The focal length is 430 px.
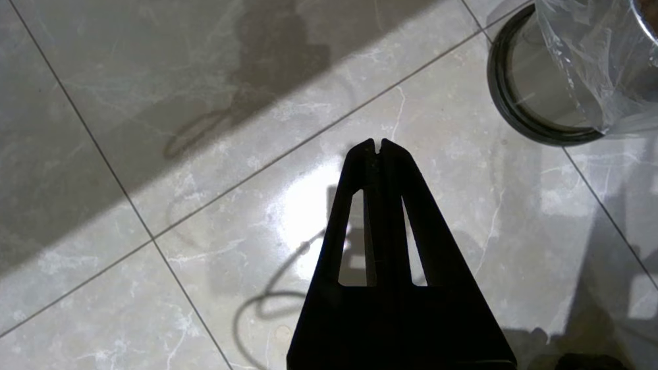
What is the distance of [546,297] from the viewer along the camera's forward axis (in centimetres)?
65.4

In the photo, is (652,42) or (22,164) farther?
(22,164)

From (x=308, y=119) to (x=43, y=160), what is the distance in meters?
0.431

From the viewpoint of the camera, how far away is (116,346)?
682mm

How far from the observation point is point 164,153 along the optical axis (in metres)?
0.688

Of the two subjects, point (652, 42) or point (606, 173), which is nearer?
point (652, 42)

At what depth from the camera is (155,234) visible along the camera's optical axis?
26.88 inches

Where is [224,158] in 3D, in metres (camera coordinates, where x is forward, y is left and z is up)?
(0.684, 0.165, 0.042)

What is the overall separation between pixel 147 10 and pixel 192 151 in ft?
0.810

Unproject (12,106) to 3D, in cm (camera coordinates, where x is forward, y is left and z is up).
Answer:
(70.5, 51.4, 12.8)

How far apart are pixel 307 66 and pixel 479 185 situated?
0.334m

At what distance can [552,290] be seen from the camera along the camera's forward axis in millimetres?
654

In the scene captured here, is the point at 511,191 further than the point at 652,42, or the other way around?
the point at 511,191

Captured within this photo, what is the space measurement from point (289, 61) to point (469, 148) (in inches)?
12.59

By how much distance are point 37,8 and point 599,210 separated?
964 millimetres

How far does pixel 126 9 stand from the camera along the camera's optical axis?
2.313 ft

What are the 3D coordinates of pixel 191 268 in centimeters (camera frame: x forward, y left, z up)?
(67.8, 21.3, -13.1)

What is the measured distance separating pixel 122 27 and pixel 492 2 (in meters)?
0.605

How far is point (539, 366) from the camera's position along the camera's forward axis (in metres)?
0.649

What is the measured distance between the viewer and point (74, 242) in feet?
2.266

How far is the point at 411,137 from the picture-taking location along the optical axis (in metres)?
0.672
